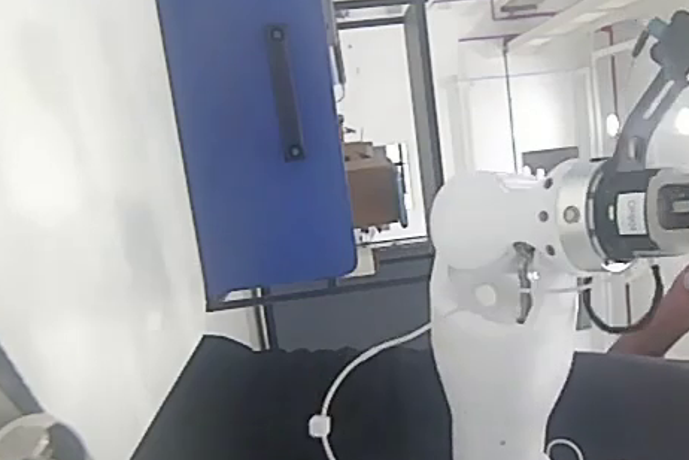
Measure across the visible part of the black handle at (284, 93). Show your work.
Actual span ≈ 13.6 cm
Edge pixels: (274, 25), (295, 161)
Span in the image = √((295 − 274)² + (161 − 25)²) = 138 px
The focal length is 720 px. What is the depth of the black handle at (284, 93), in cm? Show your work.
Distance from the camera = focal length × actual span / span in the image = 720 × 13.6 / 138 = 71.0 cm
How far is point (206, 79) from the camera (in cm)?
69.3
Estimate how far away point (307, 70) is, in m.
0.730
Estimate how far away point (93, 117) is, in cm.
43.1
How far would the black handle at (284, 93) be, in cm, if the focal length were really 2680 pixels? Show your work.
Distance from the camera = focal length × actual span / span in the image = 2680 × 13.6 / 138 = 264.1 cm
